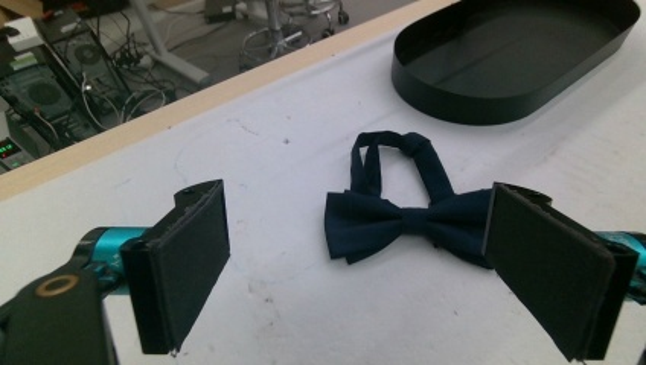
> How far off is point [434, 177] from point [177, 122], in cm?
28 centimetres.
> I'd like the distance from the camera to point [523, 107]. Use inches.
11 inches.
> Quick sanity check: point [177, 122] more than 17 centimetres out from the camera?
Yes.
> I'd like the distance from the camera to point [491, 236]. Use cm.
10 centimetres.
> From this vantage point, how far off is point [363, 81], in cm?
35 centimetres.
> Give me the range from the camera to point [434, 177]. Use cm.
25 centimetres.
